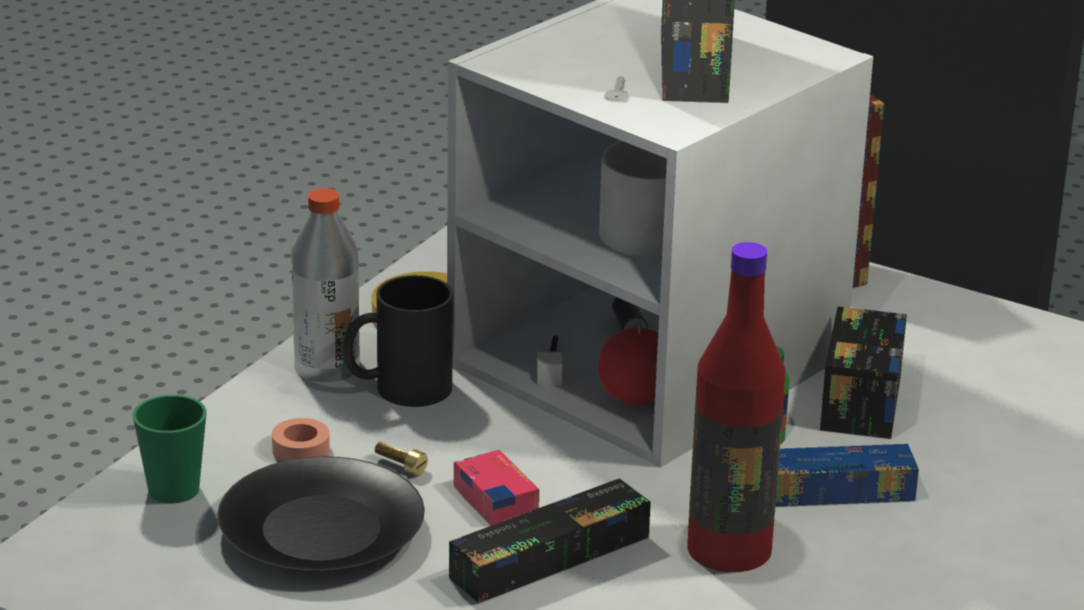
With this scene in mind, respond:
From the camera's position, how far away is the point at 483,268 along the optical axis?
2598mm

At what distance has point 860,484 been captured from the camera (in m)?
2.406

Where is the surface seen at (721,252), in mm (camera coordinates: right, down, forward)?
(165, -48, 2415)

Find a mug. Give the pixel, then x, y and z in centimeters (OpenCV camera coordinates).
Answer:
(409,341), at (-12.7, 3.5, 251.4)

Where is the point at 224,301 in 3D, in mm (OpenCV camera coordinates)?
(-525, -6, 4344)

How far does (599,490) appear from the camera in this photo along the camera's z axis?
2.353 metres

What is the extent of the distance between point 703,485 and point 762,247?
8.83 inches

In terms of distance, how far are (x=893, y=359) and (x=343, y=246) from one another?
53.9cm

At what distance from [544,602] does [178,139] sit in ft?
9.067

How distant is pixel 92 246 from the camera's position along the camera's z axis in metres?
4.503

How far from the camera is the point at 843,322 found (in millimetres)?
2566

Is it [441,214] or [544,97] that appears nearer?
[544,97]

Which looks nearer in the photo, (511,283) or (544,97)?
(544,97)

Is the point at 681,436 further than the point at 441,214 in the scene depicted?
No

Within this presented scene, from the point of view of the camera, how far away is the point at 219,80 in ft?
16.819

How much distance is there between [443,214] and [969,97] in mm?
1029

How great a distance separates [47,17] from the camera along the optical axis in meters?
5.383

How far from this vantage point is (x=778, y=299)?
2.520 m
